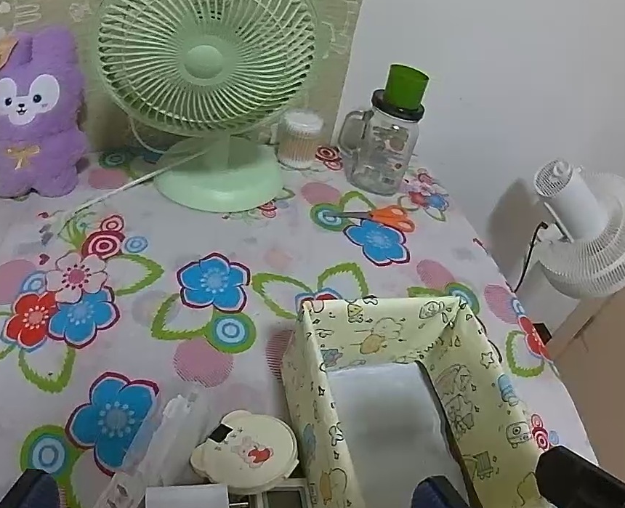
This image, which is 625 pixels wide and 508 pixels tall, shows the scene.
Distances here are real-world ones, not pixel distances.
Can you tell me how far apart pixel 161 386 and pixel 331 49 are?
1.721 ft

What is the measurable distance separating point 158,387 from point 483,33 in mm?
726

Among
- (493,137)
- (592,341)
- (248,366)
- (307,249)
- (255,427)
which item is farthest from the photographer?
(592,341)

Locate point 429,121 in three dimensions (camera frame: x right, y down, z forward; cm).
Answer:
(21.4, -24.3, 76.2)

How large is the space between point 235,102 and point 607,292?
2.488ft

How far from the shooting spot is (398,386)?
402mm

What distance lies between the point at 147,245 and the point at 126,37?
0.773ft

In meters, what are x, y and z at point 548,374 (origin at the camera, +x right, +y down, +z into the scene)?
(0.291, 0.127, 0.474)

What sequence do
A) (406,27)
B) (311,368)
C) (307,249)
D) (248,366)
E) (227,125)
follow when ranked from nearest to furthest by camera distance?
(311,368) → (248,366) → (227,125) → (307,249) → (406,27)

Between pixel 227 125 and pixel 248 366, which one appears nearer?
pixel 248 366

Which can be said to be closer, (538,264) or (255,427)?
(255,427)

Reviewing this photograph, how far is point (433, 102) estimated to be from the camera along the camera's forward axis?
737 mm

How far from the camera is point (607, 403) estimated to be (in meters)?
1.205

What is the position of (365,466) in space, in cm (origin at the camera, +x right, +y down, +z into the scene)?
(4.9, 17.3, 34.0)

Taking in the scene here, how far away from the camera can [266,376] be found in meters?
0.390

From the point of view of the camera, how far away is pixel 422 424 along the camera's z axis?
37.9 cm

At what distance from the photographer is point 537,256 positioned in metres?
0.861

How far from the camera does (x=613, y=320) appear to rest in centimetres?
120.9

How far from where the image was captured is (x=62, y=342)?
365 mm

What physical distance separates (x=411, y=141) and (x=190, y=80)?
1.060ft

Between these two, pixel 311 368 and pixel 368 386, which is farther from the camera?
pixel 368 386

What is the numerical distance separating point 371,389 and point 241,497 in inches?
6.18

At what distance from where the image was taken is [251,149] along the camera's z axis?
0.629 metres
